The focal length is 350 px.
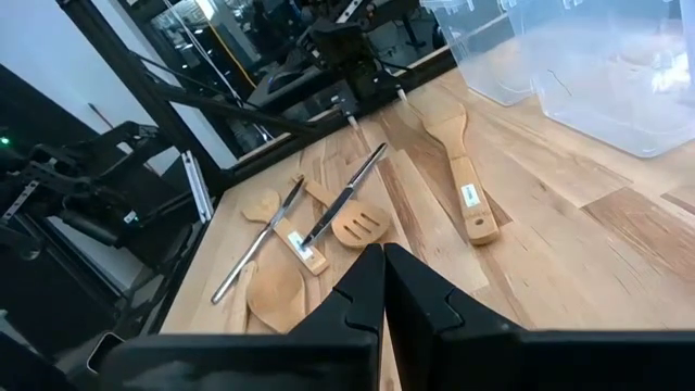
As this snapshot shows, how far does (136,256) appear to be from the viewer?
9.785 feet

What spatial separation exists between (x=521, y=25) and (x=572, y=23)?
0.255ft

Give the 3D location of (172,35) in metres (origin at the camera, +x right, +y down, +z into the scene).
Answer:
(-1.769, -1.566, 3.384)

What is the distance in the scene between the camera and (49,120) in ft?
8.680

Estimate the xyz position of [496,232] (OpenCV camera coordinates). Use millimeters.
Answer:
(116, 30, 285)

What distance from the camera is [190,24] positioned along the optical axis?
3.375 meters

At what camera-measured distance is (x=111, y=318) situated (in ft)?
8.428

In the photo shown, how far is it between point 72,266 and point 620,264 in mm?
3189

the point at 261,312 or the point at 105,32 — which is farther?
the point at 105,32

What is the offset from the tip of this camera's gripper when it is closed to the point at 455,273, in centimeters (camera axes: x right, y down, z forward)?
(7.0, 4.2, 17.1)

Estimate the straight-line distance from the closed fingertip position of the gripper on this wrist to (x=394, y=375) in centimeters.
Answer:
16.5

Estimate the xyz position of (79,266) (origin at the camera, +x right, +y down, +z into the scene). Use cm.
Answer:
(-202.5, 51.7, 256.5)

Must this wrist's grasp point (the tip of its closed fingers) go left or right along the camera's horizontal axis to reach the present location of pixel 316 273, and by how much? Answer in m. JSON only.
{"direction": "left", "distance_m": 0.049}

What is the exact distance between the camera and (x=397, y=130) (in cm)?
56.2

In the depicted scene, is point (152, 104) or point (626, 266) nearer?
point (626, 266)

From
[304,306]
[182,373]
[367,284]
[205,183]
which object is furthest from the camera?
[205,183]

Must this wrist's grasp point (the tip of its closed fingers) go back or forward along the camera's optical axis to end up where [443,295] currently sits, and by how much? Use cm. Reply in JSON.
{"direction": "back", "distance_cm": 3.9}

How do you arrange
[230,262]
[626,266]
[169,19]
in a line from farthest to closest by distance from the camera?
[169,19], [230,262], [626,266]

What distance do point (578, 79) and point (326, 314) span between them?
0.325 meters

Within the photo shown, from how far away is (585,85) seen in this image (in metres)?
0.290

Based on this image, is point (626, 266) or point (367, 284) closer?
point (367, 284)

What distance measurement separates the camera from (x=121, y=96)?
341.9 centimetres

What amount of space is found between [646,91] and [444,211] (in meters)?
0.178

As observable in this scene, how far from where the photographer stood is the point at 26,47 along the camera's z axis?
2.878 m

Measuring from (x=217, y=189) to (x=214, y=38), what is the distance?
3287 mm

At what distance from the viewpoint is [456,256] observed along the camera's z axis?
11.56 inches

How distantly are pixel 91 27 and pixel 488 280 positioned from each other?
0.716 metres
